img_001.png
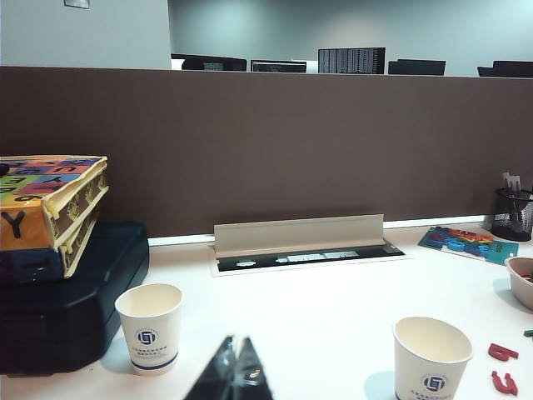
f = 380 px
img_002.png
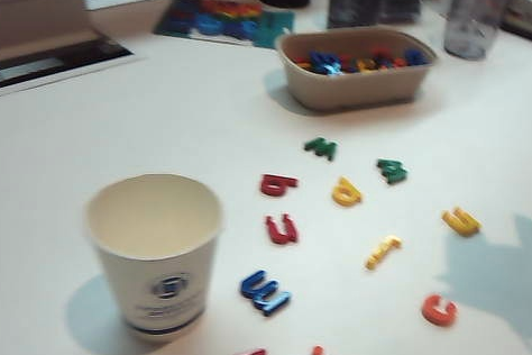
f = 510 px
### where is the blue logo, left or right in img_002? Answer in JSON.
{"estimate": "left"}

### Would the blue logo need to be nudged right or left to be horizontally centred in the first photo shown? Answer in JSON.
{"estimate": "left"}

